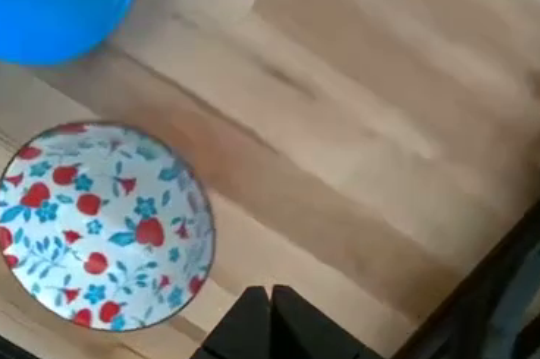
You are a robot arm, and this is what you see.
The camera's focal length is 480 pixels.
Query: Tool tip moves 10 inches along its heading. Still short of the blue bowl @ (x=34, y=9) afterwards? Answer yes or no.
Result: No
Query: The blue bowl @ (x=34, y=9) — how much sideways and how much up or down to line up in inches? Tell me briefly.
Result: The offset is 4.7 inches left and 3.0 inches up.
